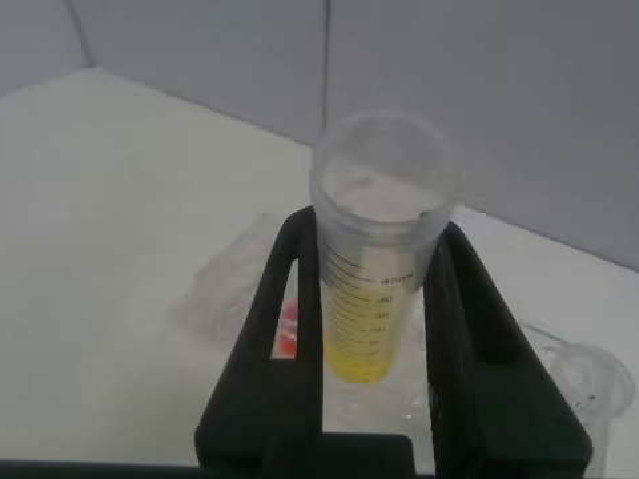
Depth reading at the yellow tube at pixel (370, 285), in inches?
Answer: 4.5 inches
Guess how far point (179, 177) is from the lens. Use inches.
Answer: 18.1 inches
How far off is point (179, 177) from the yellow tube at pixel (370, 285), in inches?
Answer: 15.4 inches
